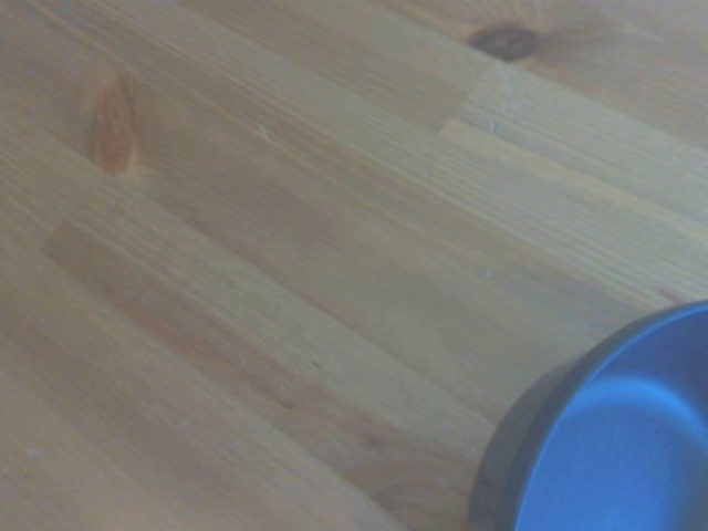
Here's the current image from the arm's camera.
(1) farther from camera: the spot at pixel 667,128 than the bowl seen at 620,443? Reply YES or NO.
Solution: YES
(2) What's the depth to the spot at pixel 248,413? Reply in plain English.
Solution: It's roughly 0.263 meters from the lens.
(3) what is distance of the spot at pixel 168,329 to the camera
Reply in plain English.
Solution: Somewhere near 0.282 meters.
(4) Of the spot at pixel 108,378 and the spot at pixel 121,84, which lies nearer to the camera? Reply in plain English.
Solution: It looks like the spot at pixel 108,378 is nearer.
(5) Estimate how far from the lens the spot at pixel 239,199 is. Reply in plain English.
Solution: Close to 0.300 meters.
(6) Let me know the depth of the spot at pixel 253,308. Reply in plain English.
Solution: About 0.279 meters.
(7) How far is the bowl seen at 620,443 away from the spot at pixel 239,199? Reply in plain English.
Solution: It comes to 0.180 meters.
